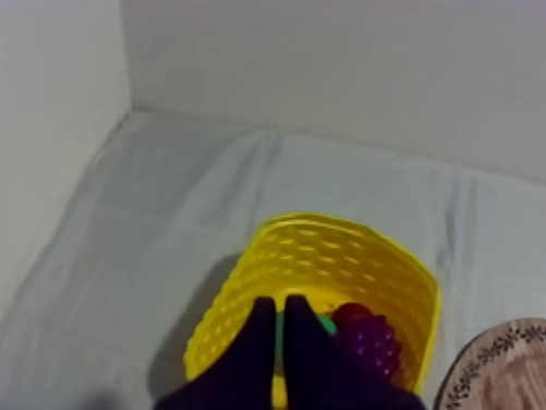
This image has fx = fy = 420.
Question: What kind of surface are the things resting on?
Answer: A white or pale grey cloth-like covering

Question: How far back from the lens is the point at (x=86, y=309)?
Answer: 17.6 in

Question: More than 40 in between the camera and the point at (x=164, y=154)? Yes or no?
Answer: no

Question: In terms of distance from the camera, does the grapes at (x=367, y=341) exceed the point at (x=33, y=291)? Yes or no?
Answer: no

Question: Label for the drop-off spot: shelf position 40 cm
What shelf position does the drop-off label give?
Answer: The label gives a shelf position of 40 cm.

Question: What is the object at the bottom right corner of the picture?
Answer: It is a round, brownish plate-like object with a dark leafy pattern around its rim.

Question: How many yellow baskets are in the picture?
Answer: There is one yellow basket.

